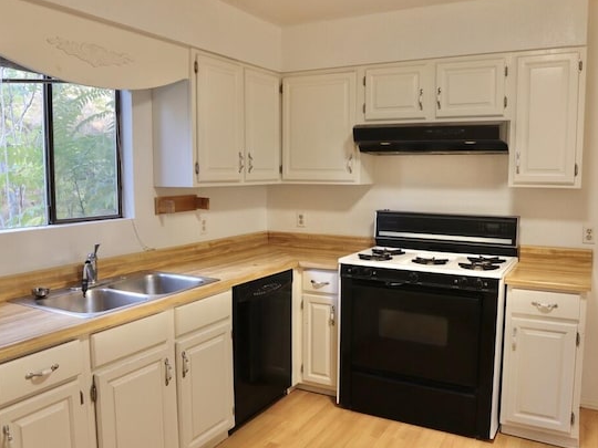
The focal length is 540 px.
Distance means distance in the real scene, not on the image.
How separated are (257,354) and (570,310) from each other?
1.66 metres

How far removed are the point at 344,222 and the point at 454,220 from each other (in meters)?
0.80

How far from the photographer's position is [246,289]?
114 inches

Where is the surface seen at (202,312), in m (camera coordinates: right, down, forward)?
(-0.47, 0.43, 2.60)

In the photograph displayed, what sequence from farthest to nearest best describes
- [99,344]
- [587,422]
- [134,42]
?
[587,422] > [134,42] > [99,344]

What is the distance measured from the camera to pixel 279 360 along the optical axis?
323 cm

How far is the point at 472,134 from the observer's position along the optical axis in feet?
9.96

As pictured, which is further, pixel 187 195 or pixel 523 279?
pixel 187 195

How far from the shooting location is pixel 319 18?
3.48m

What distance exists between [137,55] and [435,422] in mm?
2493

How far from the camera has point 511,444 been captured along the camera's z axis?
2.87 metres

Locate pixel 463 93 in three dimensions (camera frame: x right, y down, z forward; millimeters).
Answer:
(963, -765, 3154)

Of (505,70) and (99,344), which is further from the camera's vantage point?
(505,70)

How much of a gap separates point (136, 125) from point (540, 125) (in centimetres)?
225

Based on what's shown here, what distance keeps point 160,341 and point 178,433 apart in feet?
1.60

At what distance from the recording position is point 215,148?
10.3 ft

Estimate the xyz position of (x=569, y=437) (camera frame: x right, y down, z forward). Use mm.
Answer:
(1410, 1113, 2805)

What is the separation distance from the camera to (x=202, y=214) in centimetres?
346

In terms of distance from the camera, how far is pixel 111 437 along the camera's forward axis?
2.14 meters

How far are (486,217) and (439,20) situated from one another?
122 cm

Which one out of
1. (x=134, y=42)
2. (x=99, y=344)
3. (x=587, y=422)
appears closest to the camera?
(x=99, y=344)

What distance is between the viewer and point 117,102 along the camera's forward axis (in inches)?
116

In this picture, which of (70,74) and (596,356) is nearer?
(70,74)
